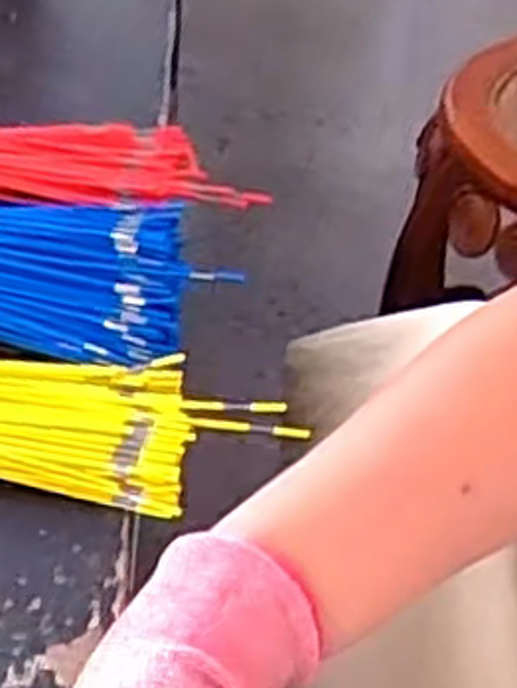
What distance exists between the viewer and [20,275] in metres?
0.561

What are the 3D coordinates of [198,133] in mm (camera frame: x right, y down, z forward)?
(-76, -263, 1548)

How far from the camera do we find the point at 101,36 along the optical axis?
779 mm

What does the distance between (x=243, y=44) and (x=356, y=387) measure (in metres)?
1.381

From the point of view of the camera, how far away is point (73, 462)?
0.497m

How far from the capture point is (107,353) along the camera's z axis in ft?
1.800

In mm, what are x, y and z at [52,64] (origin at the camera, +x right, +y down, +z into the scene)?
(-125, -169, 747)

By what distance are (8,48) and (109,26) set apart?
7.2cm

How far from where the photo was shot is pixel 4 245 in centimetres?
56.9

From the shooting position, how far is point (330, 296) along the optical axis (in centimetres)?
149.4

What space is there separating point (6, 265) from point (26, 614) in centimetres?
17.7

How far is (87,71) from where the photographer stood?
2.452 feet

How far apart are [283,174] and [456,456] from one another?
1.235 metres

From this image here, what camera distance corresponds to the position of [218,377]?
1376 millimetres

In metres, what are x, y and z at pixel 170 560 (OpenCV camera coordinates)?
(-0.025, 0.062, 0.349)

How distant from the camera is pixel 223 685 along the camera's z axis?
0.334 m
